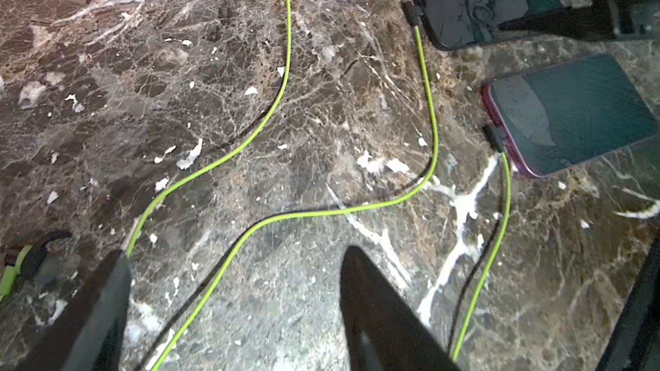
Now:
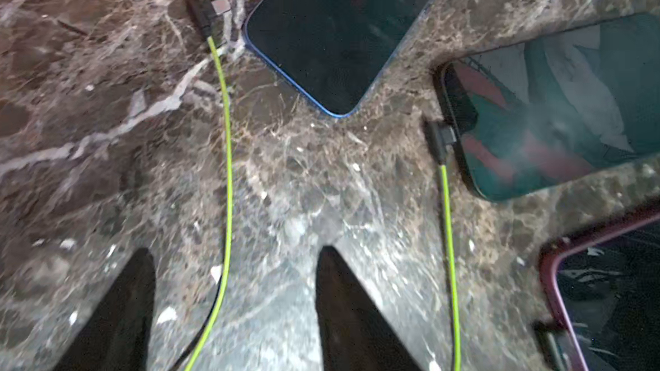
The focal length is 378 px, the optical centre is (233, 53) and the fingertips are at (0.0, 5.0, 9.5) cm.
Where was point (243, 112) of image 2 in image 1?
out of view
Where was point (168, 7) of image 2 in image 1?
out of view
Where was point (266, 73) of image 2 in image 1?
out of view
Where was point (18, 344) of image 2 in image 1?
[157, 95]
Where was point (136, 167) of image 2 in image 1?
[227, 6]
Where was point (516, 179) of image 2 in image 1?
[462, 39]
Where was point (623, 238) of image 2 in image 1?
[530, 77]
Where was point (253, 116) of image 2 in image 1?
out of view
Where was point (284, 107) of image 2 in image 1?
out of view
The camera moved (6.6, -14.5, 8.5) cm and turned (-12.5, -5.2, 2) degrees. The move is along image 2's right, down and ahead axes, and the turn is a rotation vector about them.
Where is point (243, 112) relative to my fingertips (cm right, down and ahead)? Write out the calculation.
Same point in image 1: out of view, so can't triangulate
Depth ≈ 19.3 cm
Right of the camera ≈ 0.5 cm
Down from the camera ≈ 2.8 cm
From the fingertips = (right, down, depth) - fingertips = (0.5, 2.8, 19.3) - (0.0, 5.0, 9.5) = (0.5, -2.2, 9.8) cm
Between the fingers? no
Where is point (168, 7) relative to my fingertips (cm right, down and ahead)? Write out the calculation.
Same point in image 1: out of view, so can't triangulate
Depth ≈ 20.0 cm
Right of the camera = (x - centre x) * depth / focal length = (168 - 233) * 20.0 / 378 = -3.4 cm
Down from the camera = (y - centre y) * depth / focal length = (7 - 53) * 20.0 / 378 = -2.4 cm
From the fingertips = (right, down, depth) - fingertips = (-3.4, -2.4, 20.0) - (0.0, 5.0, 9.5) = (-3.4, -7.4, 10.5) cm
Between the fingers? no
